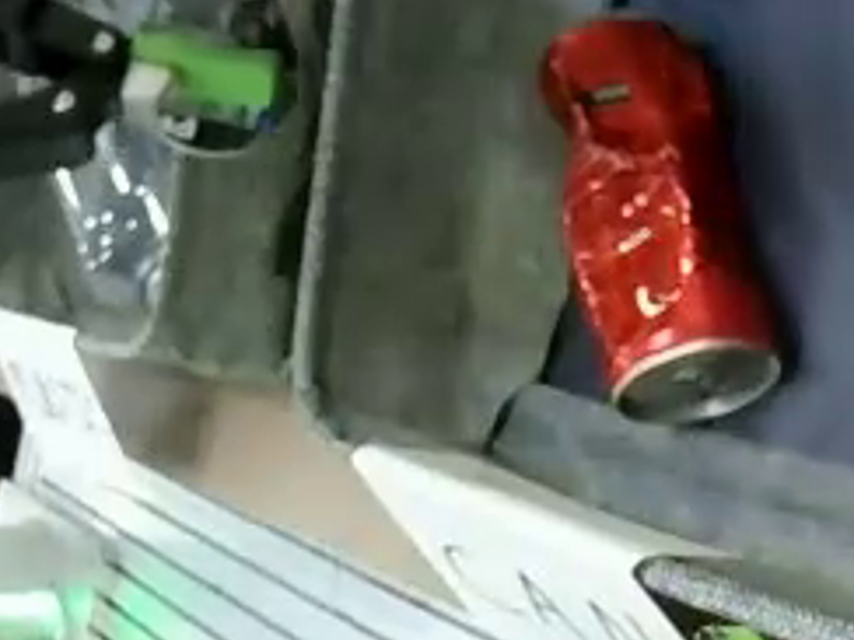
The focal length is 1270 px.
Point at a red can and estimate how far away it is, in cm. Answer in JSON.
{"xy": [673, 302], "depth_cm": 36.1}
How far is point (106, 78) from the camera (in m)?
0.315
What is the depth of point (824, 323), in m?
0.362
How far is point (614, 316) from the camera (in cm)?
37.6
